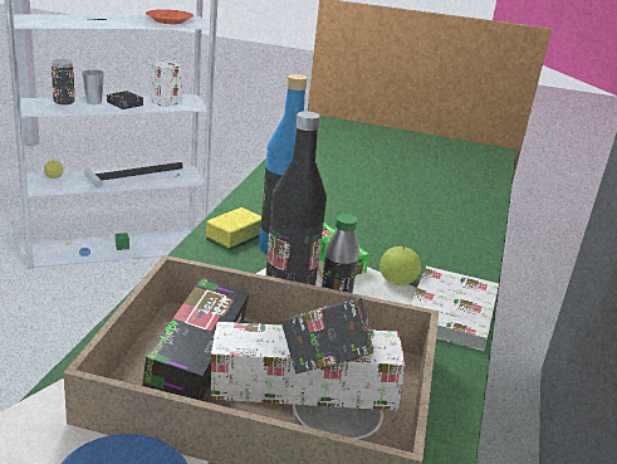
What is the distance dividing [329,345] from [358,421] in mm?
139

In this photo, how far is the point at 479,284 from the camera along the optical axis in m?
1.208

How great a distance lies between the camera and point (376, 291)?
1.196 meters

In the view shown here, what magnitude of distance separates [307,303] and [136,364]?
25.3 cm

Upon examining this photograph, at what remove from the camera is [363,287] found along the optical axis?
1203mm

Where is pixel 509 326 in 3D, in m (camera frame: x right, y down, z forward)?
(0.623, 0.295, 2.354)

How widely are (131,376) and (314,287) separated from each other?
0.281 meters

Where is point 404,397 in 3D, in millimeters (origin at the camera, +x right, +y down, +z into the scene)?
(122, 213, 955)

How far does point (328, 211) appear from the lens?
145.5 centimetres

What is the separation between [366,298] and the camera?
3.365ft

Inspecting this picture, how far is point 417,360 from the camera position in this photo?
3.390 feet

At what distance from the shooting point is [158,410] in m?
0.801

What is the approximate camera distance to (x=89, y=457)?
77.9 cm

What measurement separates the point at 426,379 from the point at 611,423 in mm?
497

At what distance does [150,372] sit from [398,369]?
0.288m

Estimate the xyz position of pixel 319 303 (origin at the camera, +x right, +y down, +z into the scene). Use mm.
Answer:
(16, 101, 1041)

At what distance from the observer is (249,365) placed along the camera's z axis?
0.820m

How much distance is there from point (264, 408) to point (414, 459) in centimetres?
22.1
